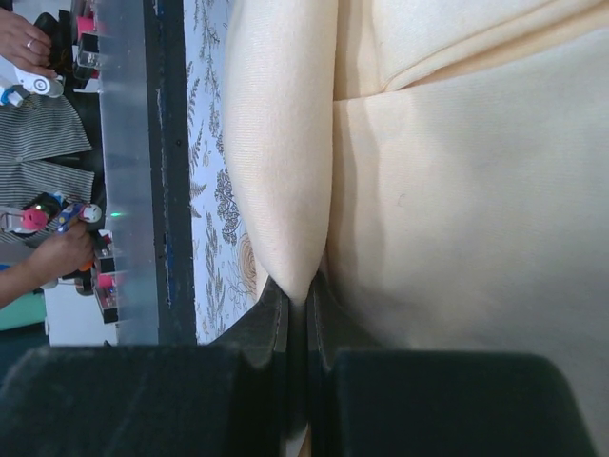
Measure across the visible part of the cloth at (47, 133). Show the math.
True size ≈ 22.5 cm
Edges: (47, 97), (47, 191)
Size in pixels = 191 − 97 = 94 px
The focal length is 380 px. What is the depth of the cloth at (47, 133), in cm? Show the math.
Depth = focal length × true size / size in pixels = 380 × 22.5 / 94 = 91.0 cm
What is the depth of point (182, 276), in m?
0.34
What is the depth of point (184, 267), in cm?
33.1
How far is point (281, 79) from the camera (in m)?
0.12
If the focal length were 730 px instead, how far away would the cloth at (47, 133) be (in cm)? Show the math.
Depth = focal length × true size / size in pixels = 730 × 22.5 / 94 = 174.7 cm
